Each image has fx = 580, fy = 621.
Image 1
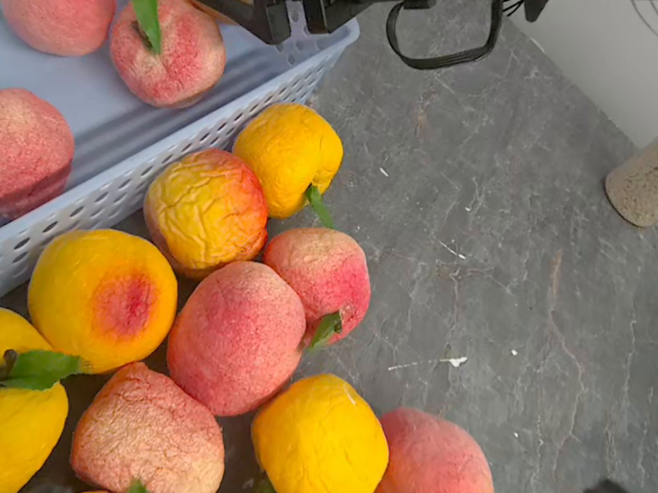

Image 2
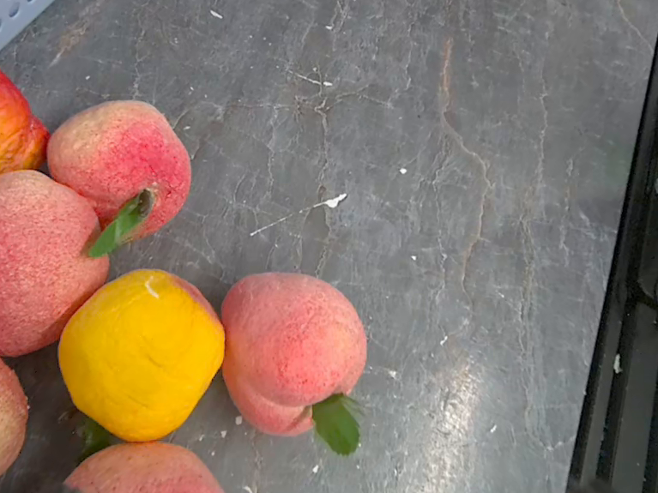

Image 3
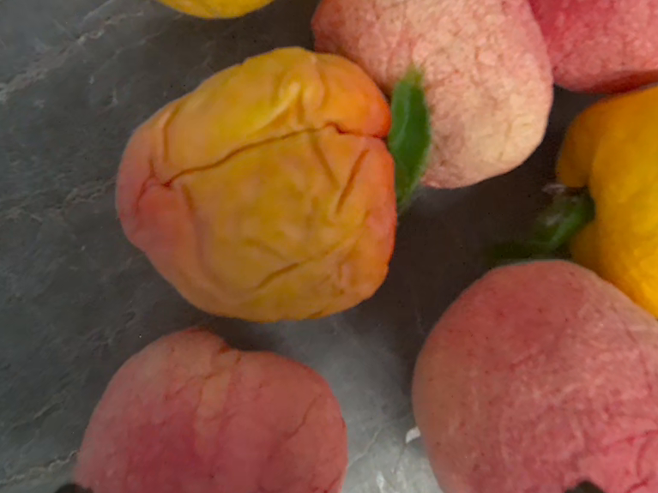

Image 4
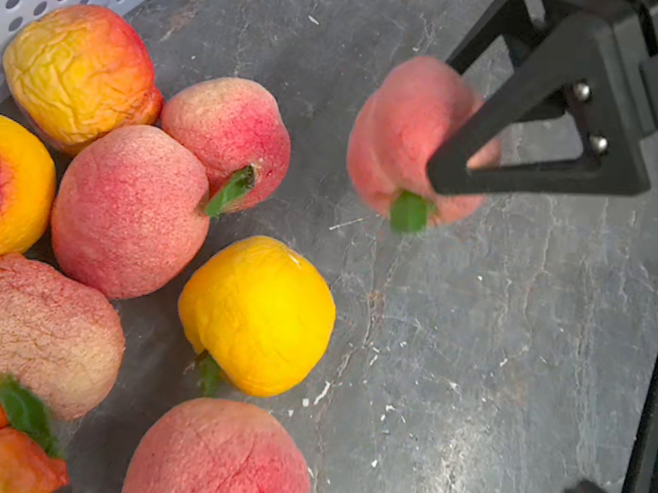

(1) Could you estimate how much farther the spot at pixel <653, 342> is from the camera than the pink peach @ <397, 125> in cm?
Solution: 16.8 cm.
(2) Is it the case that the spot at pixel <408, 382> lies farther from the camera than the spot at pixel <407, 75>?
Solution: Yes.
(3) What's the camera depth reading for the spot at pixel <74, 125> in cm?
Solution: 26.4 cm.
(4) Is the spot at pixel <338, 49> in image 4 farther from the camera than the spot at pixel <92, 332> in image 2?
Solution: Yes.
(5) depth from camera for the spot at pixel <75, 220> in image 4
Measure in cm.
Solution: 24.1 cm.
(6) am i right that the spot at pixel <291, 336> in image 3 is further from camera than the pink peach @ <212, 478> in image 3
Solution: Yes.
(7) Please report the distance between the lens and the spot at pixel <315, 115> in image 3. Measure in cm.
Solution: 12.4 cm.
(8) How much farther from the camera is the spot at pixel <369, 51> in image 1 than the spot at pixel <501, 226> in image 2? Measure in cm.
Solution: 14.6 cm.
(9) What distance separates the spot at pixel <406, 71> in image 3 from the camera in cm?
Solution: 13.6 cm.
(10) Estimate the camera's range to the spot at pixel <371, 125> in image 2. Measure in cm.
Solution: 39.2 cm.
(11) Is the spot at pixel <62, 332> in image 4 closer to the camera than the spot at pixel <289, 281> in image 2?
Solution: Yes.
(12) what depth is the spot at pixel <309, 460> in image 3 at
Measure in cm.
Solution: 13.3 cm.
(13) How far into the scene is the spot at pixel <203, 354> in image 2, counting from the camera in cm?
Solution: 24.8 cm.
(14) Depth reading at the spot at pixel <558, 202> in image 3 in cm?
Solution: 17.2 cm.
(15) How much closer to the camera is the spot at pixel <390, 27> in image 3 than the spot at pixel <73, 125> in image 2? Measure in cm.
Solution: 13.3 cm.
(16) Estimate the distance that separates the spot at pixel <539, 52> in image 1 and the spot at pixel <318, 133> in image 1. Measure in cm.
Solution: 42.7 cm.
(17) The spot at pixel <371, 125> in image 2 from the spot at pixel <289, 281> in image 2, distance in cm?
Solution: 15.9 cm.
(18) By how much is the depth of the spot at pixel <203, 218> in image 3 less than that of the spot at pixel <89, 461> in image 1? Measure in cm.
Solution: 13.1 cm.
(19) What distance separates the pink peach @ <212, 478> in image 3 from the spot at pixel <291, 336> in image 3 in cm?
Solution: 6.6 cm.
